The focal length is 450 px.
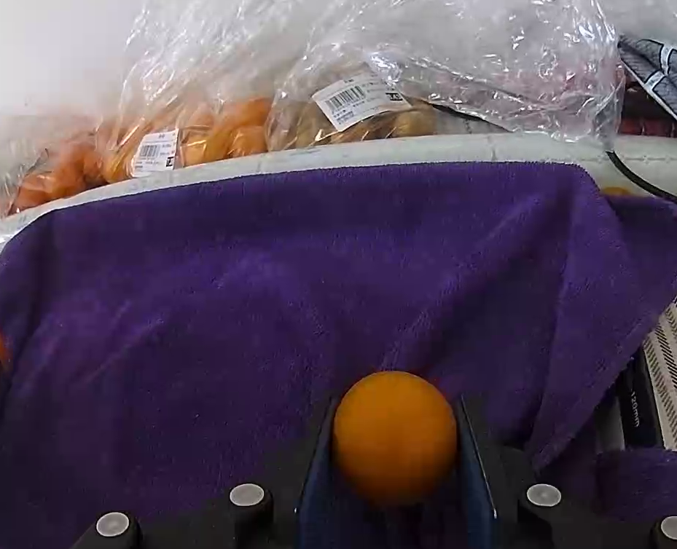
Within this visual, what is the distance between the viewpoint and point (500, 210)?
0.174 metres

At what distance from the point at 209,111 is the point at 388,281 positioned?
0.213 meters

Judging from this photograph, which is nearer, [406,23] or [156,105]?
[406,23]

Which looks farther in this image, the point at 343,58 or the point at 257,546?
the point at 343,58

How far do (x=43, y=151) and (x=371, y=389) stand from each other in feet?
1.305

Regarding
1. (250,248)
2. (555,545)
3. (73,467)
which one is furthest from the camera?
(250,248)

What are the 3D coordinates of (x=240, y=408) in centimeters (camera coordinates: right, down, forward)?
(-3.7, 4.9, 15.8)

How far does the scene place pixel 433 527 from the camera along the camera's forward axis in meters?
0.108

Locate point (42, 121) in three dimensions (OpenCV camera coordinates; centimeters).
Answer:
(-28.8, -14.8, 34.4)

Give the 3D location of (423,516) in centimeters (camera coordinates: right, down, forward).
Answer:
(2.2, 6.8, 11.1)

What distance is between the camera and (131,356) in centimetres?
19.2

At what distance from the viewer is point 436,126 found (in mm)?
252

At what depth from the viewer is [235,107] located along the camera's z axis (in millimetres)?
304

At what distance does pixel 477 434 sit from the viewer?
0.094m

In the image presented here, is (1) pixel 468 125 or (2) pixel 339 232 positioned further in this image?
(1) pixel 468 125

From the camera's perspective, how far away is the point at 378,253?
0.635ft

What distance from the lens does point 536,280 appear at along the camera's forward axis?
153mm

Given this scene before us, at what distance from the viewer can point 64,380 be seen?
0.632 feet

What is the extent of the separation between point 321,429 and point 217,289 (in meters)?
0.122

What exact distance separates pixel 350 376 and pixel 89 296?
0.573ft

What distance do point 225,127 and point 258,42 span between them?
77 millimetres

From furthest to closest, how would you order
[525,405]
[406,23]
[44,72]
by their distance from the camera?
[44,72], [406,23], [525,405]

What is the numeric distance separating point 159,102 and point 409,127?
216mm
